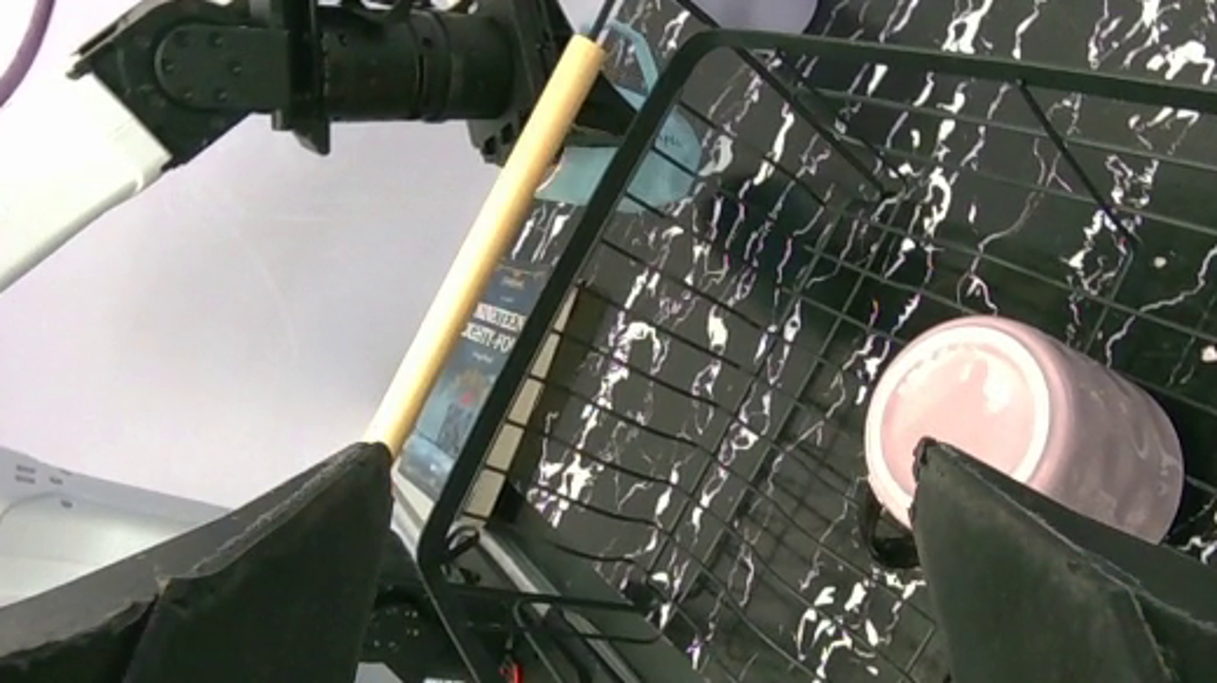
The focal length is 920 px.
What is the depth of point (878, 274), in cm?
50.9
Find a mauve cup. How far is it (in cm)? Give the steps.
Pixel: (981, 384)
Edge pixels: (868, 413), (1177, 437)
Size in pixels = sqrt((1177 - 868)^2 + (437 - 413)^2) = 310 px
True size: about 11.3 cm
Distance = focal length * true size / size in pixels = 920 * 11.3 / 310 = 33.5 cm
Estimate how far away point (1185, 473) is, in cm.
36.1
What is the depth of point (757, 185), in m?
0.609
